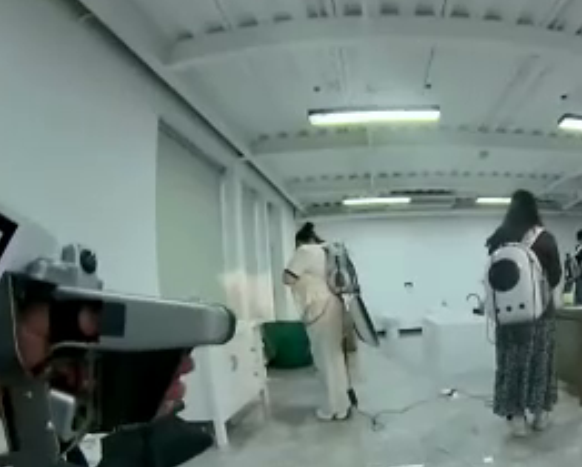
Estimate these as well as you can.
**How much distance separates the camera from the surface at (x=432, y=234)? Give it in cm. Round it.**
469cm

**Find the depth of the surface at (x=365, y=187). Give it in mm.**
5125mm

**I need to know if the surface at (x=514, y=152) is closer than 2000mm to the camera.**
No

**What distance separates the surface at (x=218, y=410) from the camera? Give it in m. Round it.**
2.14m

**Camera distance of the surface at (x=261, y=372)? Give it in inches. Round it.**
119in

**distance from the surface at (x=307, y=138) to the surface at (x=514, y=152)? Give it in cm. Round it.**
277cm

